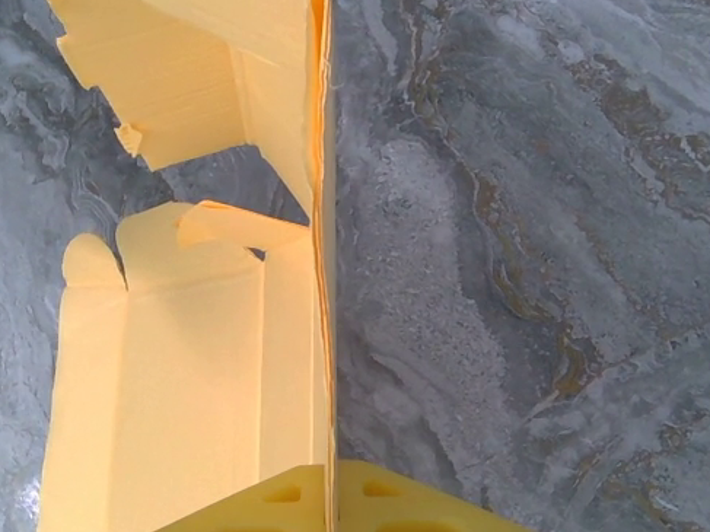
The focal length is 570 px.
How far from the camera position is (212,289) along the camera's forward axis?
265mm

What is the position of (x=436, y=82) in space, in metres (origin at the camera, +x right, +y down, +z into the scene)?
(0.048, -0.109, 0.341)

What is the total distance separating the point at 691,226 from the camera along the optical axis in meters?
0.293

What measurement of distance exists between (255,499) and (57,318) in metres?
0.289

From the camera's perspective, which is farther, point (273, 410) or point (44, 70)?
point (44, 70)

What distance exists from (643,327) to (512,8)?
0.671 ft

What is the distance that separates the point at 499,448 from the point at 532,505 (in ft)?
0.091

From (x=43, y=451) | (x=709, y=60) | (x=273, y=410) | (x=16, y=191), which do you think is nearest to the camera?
(x=273, y=410)

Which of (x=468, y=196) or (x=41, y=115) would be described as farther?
(x=41, y=115)

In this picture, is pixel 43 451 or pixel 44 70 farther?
pixel 44 70

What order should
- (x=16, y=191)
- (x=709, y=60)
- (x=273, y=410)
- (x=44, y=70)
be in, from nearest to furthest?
1. (x=273, y=410)
2. (x=709, y=60)
3. (x=16, y=191)
4. (x=44, y=70)

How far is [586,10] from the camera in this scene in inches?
13.57

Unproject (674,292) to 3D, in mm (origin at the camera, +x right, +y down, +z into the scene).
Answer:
(155, 13, 283)

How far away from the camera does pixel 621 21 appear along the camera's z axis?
339 mm

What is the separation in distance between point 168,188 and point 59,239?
74mm

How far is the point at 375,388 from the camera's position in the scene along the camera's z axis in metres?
0.284

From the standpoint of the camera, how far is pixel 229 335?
256 millimetres

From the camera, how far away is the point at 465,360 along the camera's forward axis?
28.4 centimetres

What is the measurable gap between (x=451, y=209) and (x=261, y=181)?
11.0 cm

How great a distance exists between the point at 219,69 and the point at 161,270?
150 millimetres

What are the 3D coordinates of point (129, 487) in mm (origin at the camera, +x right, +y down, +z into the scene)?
(-104, 102, 253)

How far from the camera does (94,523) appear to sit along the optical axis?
252 mm

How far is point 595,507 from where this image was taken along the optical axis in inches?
10.05
